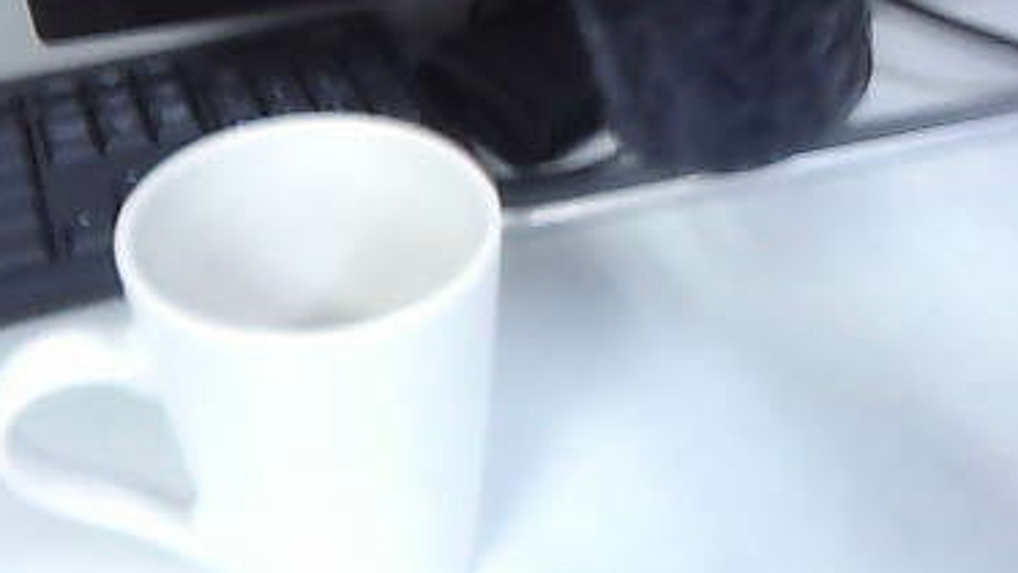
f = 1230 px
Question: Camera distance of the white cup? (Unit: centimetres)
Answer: Maybe 32.9 centimeters.

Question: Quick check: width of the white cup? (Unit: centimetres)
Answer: 10.1 centimeters

